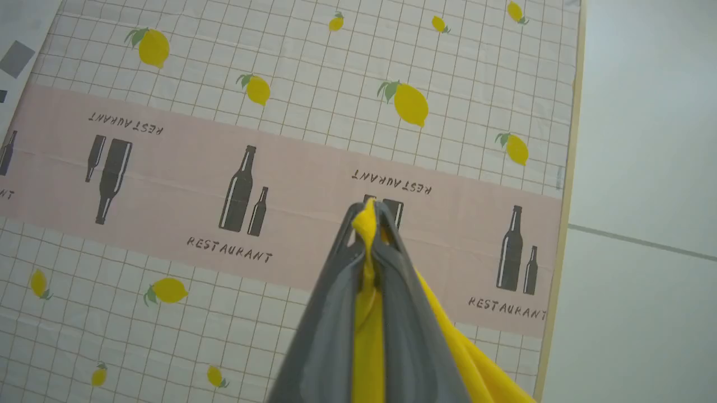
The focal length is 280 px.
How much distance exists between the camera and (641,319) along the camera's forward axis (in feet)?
1.875

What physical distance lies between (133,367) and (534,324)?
82.7cm

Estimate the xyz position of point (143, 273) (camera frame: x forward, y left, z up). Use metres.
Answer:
(0.554, 0.444, -0.173)

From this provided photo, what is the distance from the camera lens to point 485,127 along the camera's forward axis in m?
0.610

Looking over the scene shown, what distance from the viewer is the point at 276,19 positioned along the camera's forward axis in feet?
2.023

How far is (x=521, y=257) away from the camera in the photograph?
57.3 cm

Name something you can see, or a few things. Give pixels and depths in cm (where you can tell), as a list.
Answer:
- white checked cloth [280, 68]: 60.6 cm
- yellow-orange cotton T-shirt [367, 336]

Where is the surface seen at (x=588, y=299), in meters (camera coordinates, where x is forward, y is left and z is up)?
(0.561, -0.495, -0.234)

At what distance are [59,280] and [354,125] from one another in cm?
72.0

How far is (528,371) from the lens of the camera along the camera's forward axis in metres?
0.532

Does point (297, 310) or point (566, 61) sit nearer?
point (297, 310)

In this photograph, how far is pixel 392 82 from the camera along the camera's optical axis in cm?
61.4

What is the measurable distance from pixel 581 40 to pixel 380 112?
1.747ft

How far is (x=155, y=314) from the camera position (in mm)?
543

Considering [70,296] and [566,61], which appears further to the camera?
[566,61]

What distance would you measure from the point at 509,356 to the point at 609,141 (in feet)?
1.730

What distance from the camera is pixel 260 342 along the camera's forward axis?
0.536 m
